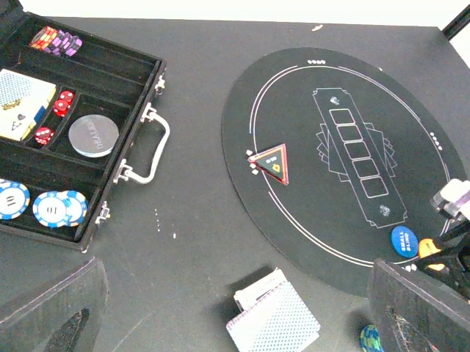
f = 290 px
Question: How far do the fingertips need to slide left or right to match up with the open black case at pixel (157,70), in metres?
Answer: About 0.121m left.

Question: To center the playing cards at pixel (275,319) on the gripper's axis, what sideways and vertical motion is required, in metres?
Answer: It's 0.041m right and 0.207m down in the gripper's frame.

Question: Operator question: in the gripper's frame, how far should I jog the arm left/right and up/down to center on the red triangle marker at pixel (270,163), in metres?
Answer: You'd move 0.047m right and 0.098m down.

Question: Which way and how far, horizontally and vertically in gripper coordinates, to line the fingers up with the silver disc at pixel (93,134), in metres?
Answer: To center the silver disc at pixel (93,134) on the tool axis, the gripper moves 0.190m left and 0.039m down.

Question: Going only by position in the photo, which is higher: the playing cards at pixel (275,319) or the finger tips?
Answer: In the photo, the finger tips appear higher than the playing cards at pixel (275,319).

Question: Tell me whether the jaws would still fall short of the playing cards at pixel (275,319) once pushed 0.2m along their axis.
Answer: no

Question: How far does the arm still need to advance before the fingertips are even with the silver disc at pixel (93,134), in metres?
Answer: 0.287m from the fingertips.

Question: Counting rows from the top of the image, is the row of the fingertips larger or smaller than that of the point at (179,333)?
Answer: The row number is smaller for the fingertips.

